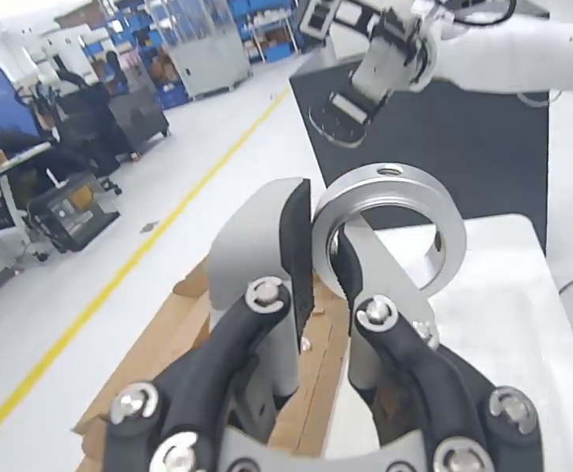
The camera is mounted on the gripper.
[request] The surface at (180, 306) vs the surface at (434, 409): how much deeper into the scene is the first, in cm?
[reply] 76.4 cm
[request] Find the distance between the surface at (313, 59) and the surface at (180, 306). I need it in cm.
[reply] 92.3 cm
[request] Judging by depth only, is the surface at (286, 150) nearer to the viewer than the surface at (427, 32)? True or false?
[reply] false
